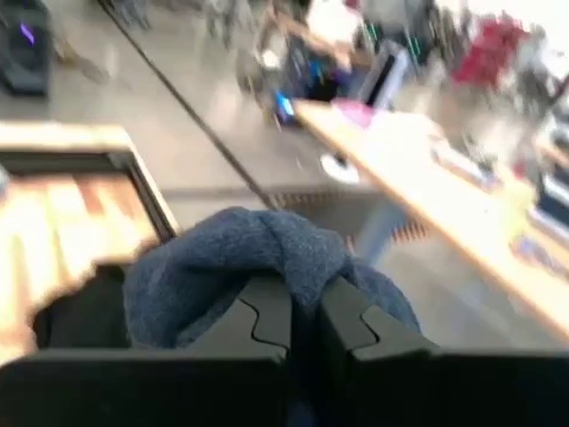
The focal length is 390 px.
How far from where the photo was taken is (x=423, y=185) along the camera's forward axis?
3.407 ft

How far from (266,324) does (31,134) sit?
0.792m

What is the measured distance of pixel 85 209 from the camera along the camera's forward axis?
1.919 feet

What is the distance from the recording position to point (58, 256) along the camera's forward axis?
493 millimetres

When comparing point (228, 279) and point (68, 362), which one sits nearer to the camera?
point (68, 362)

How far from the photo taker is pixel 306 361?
8.1 cm

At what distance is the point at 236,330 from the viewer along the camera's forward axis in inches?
2.49

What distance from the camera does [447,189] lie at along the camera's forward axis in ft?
3.542

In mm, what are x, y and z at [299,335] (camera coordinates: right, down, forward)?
(3, 26, 82)

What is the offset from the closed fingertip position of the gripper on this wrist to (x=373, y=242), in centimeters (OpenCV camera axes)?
(33.0, 9.1, 136.2)

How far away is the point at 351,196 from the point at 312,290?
2591 millimetres

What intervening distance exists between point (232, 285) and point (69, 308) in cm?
35.4

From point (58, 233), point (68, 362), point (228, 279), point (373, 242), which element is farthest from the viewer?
point (373, 242)

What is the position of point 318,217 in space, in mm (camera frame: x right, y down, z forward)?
(190, 25, 2268)

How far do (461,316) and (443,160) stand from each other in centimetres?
111.9

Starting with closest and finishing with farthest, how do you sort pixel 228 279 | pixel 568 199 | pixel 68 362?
pixel 68 362
pixel 228 279
pixel 568 199

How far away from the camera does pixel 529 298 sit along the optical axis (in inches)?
30.10

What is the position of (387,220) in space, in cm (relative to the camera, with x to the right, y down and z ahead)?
(36.5, 2.4, 141.8)

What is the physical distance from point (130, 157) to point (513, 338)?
2.070 metres

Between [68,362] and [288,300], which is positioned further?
[288,300]

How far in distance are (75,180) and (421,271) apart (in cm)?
196.9

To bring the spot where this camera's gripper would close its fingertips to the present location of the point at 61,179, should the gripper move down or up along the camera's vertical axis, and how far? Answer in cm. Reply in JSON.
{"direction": "up", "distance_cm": 7.6}

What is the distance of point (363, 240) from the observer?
148.9 centimetres

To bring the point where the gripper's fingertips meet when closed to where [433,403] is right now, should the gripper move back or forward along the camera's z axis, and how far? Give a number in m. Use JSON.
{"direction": "back", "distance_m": 0.071}

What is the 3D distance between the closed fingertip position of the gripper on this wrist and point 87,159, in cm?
68.9

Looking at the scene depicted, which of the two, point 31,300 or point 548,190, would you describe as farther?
point 548,190

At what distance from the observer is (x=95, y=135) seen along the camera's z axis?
2.477ft
